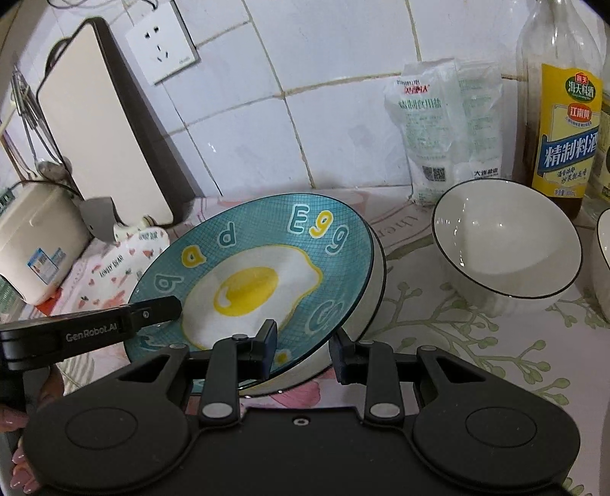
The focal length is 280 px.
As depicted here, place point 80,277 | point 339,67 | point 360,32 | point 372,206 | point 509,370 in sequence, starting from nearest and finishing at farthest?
point 509,370 → point 360,32 → point 339,67 → point 372,206 → point 80,277

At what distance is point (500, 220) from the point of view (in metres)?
0.190

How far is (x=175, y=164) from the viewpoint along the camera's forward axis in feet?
1.273

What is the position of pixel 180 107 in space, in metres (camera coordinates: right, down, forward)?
(-0.157, -0.204, 0.308)

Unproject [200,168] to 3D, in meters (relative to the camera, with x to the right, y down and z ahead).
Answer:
(-0.147, -0.139, 0.386)

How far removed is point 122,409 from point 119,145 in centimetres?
40.9

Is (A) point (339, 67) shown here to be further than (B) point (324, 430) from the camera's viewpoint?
Yes

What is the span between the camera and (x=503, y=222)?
0.620ft

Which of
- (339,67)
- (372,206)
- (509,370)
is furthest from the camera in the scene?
(372,206)

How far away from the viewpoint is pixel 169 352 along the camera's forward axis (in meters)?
0.084

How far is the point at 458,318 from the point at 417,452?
0.554ft

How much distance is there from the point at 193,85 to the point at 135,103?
0.099 meters

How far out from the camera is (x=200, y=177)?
39.9 centimetres

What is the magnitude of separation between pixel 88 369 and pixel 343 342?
1.121ft

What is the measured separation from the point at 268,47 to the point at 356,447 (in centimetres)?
31.7

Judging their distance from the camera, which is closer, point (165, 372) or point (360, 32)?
point (165, 372)

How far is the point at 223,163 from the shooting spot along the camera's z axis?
0.369 metres

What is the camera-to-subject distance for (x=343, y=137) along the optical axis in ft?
0.959

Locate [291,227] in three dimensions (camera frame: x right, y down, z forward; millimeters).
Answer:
(-7, -30, 234)

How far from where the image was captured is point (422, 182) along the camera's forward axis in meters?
0.252

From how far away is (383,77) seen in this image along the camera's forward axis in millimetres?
226

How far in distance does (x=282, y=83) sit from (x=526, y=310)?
29.9 cm

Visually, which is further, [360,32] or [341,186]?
[341,186]
